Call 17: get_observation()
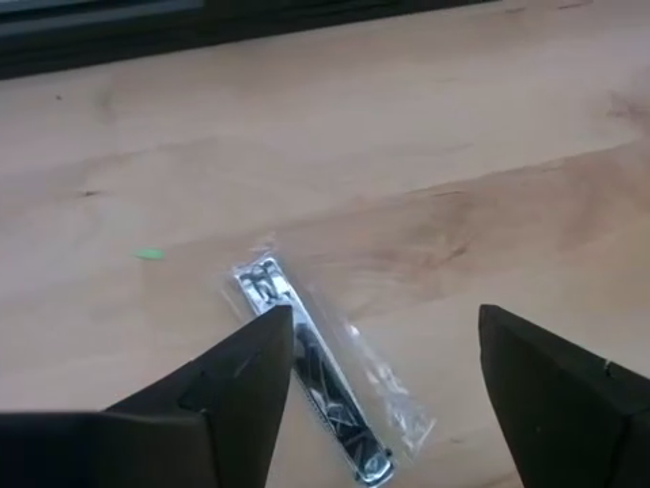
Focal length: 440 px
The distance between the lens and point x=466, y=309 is 14.8 centimeters.
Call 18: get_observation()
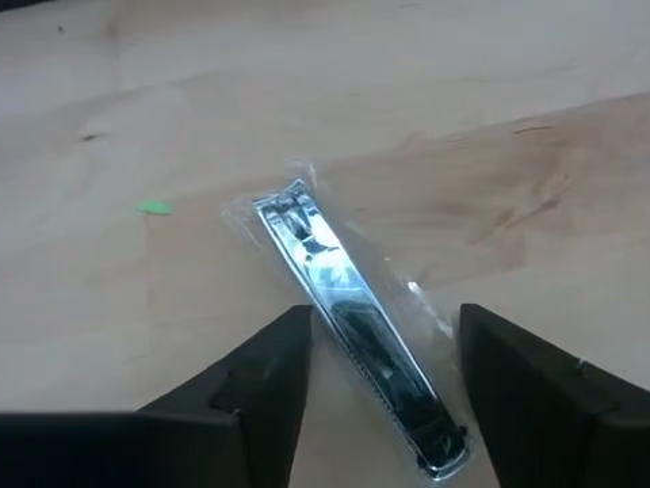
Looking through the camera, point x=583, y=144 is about 11.1 centimeters away.
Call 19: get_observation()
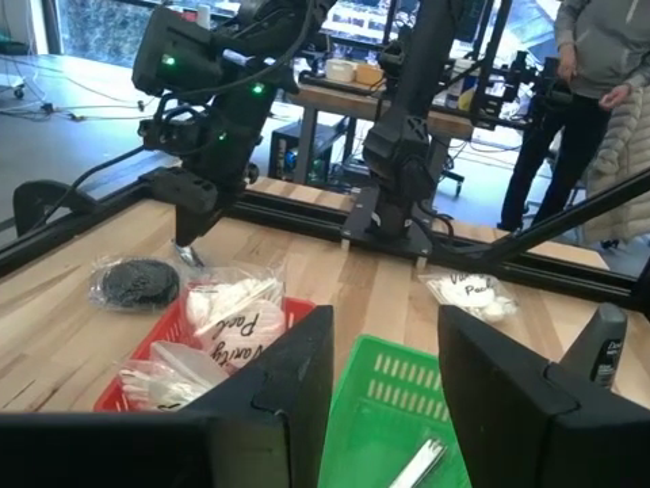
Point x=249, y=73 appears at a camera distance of 42.4 centimeters.
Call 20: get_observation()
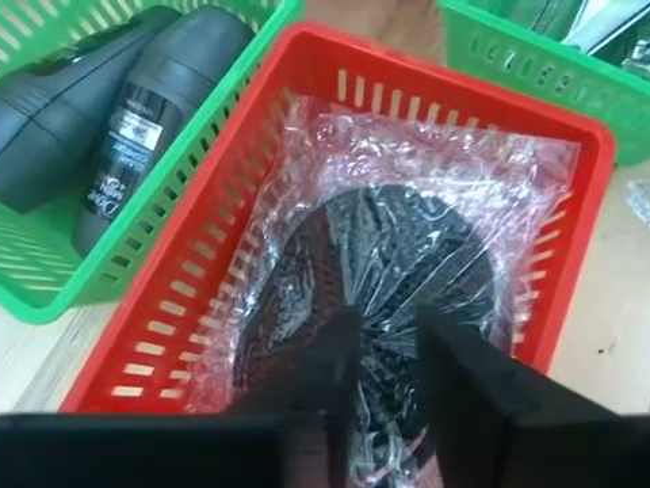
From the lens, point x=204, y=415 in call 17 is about 5.7 centimeters away.
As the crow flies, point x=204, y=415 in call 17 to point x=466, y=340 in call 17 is 10.7 centimeters.
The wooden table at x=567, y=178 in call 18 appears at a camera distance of 10.9 centimeters.
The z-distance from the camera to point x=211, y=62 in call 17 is 19.3 centimeters.
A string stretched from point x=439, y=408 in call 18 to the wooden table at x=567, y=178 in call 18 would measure 6.7 centimeters.
